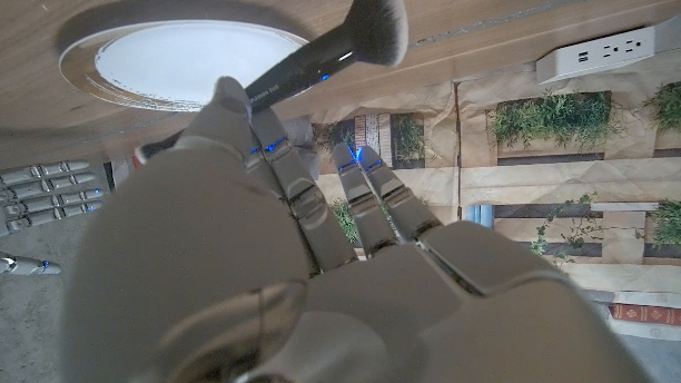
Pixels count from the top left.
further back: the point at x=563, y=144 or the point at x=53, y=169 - the point at x=563, y=144
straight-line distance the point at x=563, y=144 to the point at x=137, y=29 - 71.2 cm
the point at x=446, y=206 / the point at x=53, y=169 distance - 72.2 cm
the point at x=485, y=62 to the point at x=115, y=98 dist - 58.4 cm
